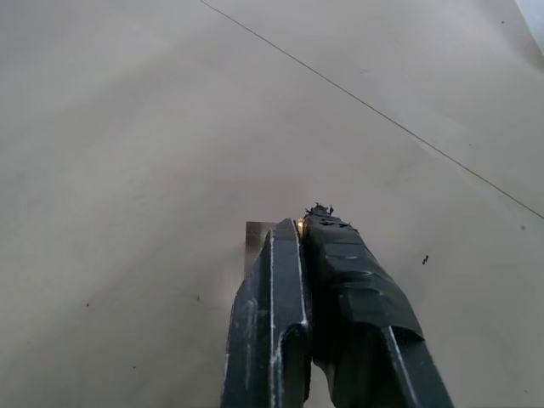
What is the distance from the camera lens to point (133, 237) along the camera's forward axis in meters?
0.126

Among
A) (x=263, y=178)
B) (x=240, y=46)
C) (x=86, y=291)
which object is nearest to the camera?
(x=86, y=291)

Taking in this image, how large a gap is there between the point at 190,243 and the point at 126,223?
26 mm

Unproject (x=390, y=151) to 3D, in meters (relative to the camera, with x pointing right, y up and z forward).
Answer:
(0.057, 0.024, 0.158)

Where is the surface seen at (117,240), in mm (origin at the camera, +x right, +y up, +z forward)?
(-55, -14, 125)

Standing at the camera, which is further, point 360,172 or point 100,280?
point 360,172

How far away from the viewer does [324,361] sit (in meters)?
0.066

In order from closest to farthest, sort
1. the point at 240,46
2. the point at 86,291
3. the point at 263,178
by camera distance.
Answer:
the point at 86,291
the point at 263,178
the point at 240,46

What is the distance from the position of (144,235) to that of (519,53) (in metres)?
0.231

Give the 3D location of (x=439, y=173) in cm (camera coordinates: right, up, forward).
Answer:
(7.9, 1.3, 15.5)

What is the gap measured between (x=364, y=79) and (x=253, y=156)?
0.079m

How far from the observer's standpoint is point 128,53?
6.81 inches

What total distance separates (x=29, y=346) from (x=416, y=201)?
0.152 meters

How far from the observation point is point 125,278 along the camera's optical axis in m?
0.118

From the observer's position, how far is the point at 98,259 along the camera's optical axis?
0.121 metres

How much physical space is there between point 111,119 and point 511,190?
184mm

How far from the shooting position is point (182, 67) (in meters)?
0.172

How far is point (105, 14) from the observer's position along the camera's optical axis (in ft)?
0.609

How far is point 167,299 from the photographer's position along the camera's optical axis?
0.376 ft

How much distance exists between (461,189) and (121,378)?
0.498 ft

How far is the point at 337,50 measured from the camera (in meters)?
0.188

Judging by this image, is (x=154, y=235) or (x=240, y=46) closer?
(x=154, y=235)

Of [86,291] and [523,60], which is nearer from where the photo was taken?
[86,291]
